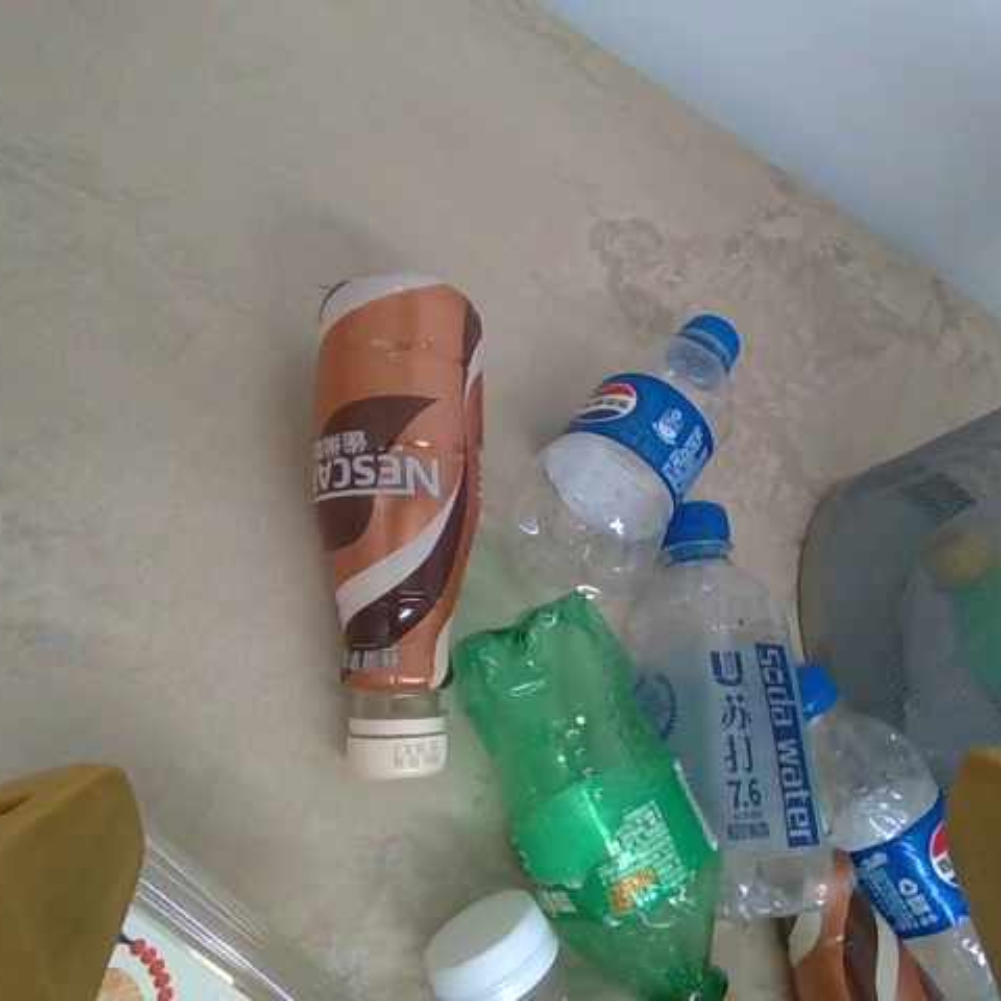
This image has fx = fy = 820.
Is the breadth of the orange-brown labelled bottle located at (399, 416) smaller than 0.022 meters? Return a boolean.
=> false
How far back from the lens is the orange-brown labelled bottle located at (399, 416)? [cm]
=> Estimated at 25.9 centimeters.
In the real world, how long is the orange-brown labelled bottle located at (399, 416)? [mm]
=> Approximately 161 millimeters.
